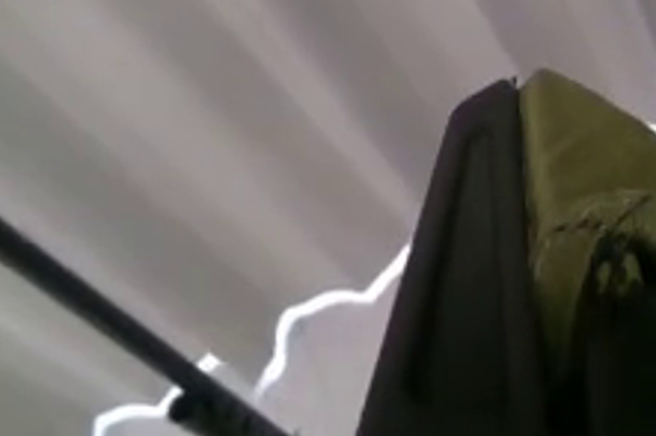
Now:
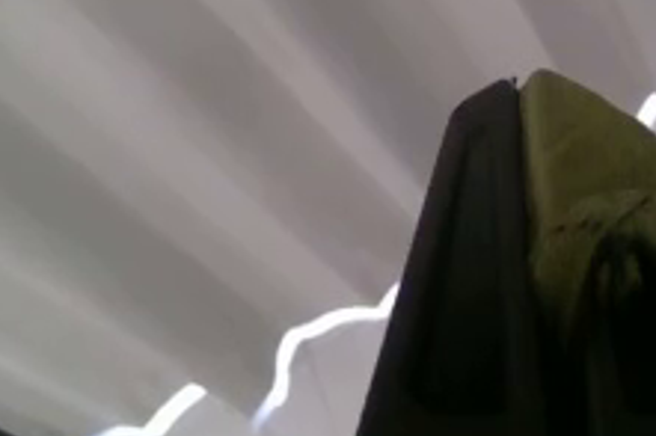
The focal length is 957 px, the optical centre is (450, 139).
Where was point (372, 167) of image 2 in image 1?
[358, 161]
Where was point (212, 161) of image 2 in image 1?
[222, 151]
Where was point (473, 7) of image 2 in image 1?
[445, 21]
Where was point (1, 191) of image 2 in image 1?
[45, 172]
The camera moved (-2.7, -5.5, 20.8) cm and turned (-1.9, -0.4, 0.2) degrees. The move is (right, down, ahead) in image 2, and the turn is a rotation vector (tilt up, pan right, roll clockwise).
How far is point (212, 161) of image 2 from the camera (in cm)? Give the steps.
In image 1: (222, 151)
Lens distortion: small
Without the rotation = (222, 151) rotated by (1.9, 0.4, -0.2) degrees = (229, 120)
Parallax in y = 120 − 161 = -41 px
Pixels from centre = 120 − 139 = -19 px
Depth = (focal length × move down − pixels from centre × move ahead) / parallax = (957 × (-5.5) − (-19) × 20.8) / (-41) = (-5263.5 − (-395.2)) / (-41) = -4868.3 / (-41) = 118.7 cm
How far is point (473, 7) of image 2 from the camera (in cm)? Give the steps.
In image 1: (445, 21)
Lens distortion: small
Without the rotation = (445, 21) rotated by (1.9, 0.4, -0.2) degrees = (451, -11)
Parallax in x = 451 − 473 = -22 px
Pixels from centre = 451 − 450 = 1 px
Depth = (focal length × move right − pixels from centre × move ahead) / parallax = (957 × (-2.7) − 1 × 20.8) / (-22) = (-2583.9 − 20.8) / (-22) = -2604.7 / (-22) = 118.4 cm
